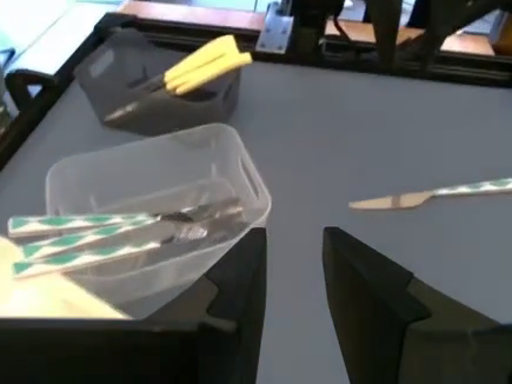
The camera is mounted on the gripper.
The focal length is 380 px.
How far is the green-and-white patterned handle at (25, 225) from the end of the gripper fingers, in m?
Looks like 0.279m.
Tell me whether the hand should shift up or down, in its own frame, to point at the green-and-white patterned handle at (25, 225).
Shift down.
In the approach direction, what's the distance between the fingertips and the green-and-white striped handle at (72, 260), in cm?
15.9cm.
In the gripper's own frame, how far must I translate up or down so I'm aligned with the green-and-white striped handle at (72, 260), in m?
It's 0.108m down in the gripper's frame.
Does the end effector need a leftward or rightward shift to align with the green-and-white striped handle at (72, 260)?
I'm going with left.
